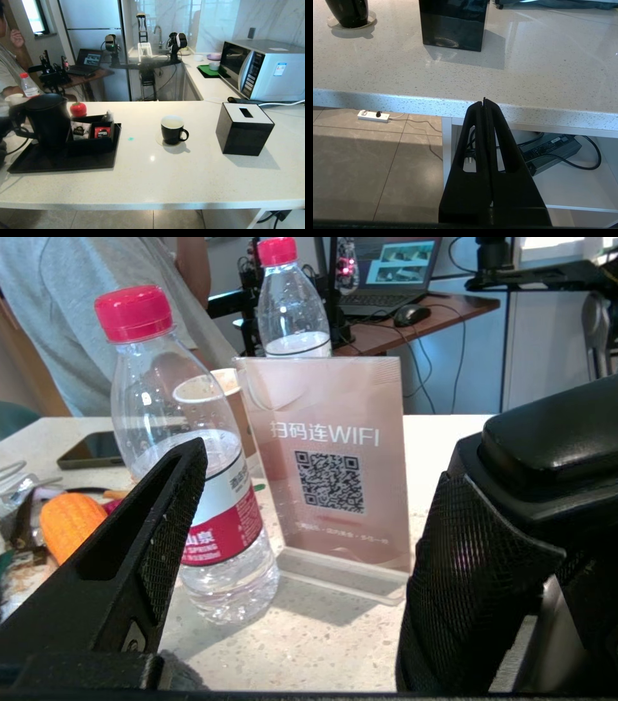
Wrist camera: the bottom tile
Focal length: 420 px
Relative to the camera, the surface at <476, 299> sits at a depth of 1.083 m.
The distance between the camera and the surface at <307, 487> comes out to 0.284 m.
The surface at <469, 391> is at a depth of 1.609 m.
The surface at <88, 372> sits deeper in the scene than the surface at <75, 639>, by 0.694 m.
Weighing the surface at <308, 427> against the surface at <611, 303> for camera distance, the nearer is the surface at <308, 427>.
The 3D distance between the surface at <476, 299> and the surface at <308, 427> comes to 1.027 m.
The estimated distance from the surface at <75, 639> to the surface at <307, 487> is 0.220 m.
